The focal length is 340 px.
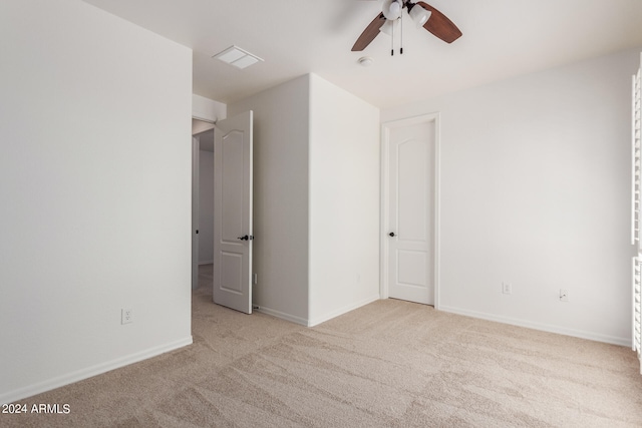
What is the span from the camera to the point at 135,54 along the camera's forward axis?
103 inches

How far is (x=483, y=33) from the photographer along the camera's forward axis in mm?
2711

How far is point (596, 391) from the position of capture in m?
2.21

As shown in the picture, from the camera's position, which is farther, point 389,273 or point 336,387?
point 389,273

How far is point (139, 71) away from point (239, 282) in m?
2.37

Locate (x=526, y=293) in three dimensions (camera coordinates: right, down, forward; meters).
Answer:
(2.12, 0.82, 3.50)

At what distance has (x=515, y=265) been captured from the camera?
3.57 metres

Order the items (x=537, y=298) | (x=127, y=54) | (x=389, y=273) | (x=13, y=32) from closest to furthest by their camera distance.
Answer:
(x=13, y=32), (x=127, y=54), (x=537, y=298), (x=389, y=273)

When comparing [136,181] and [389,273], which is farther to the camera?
[389,273]

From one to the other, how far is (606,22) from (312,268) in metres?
3.15

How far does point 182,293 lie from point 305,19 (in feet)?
7.93

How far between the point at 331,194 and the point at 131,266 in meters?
2.06

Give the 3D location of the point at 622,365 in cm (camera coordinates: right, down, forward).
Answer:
(230, 115, 259)

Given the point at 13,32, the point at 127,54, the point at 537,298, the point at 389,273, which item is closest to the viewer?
the point at 13,32

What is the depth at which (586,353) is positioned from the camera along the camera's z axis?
282 cm

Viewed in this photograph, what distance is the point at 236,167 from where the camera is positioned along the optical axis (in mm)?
4039

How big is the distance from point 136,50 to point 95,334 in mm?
2135

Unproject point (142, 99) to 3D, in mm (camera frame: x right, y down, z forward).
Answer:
(-1398, -898, 2664)

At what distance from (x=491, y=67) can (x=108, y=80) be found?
3.38 m

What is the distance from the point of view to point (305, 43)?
9.45 feet

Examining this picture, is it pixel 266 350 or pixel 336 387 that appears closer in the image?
pixel 336 387

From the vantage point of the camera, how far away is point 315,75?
139 inches

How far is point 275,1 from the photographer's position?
2.33 m
